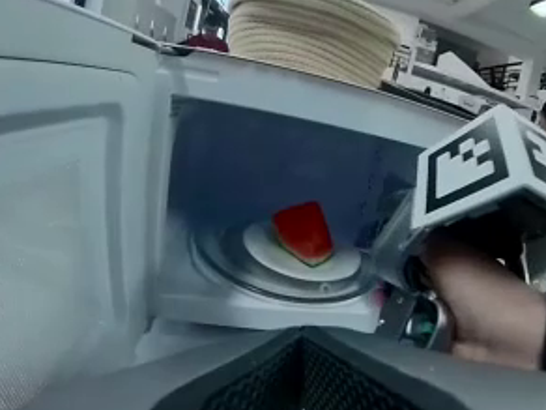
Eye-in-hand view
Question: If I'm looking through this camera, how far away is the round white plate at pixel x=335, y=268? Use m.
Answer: 0.337 m.

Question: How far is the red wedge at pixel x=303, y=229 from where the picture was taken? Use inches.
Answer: 13.7 in.

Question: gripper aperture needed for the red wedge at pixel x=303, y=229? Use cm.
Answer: 6.1 cm.

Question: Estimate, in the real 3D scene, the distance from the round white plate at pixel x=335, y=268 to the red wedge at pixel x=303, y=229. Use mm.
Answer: 62 mm.

